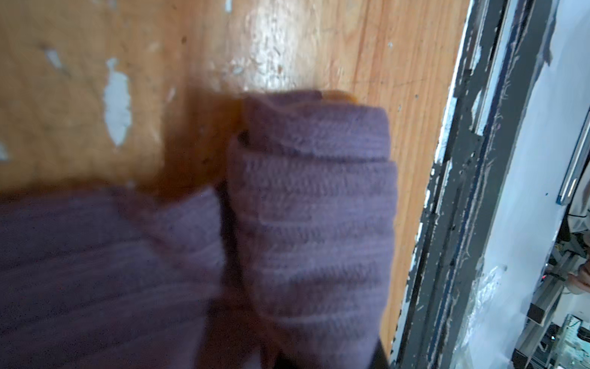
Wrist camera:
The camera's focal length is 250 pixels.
Query: The point at (519, 215) vs the point at (447, 211): how much deeper into the scene is the first (meters)? Round it. Tell me briefly.
Result: The point at (519, 215) is farther by 0.10 meters.
Query: Would you say the point at (256, 254) lies more than 0.033 meters from where the camera is? Reply YES or NO.
Result: YES
Query: Which of these is closer to the viewer: the point at (214, 83) or the point at (418, 69)? Tell me briefly.
Result: The point at (214, 83) is in front.
Query: Is the point at (164, 68) at less than 0.027 meters from the camera? Reply YES or NO.
Result: NO
Query: What depth does the camera see the point at (368, 334) at (meters)? Round it. Tell me briefly.
Result: It's roughly 0.06 meters from the lens.
Query: Using depth, how far is the point at (519, 215) from the point at (418, 69) (meters)? Round it. Tell me briefly.
Result: My estimate is 0.27 meters.
Query: Checking: how far is the point at (256, 254) from the point at (164, 68) (meters)? Round it. Tell me briefly.
Result: Around 0.05 meters.
